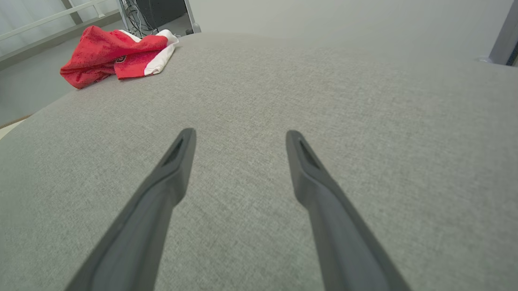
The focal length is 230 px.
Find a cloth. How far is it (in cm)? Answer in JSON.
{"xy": [111, 52], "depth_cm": 37.4}
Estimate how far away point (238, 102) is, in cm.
25.8
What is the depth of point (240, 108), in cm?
24.8
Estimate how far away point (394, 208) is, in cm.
13.9
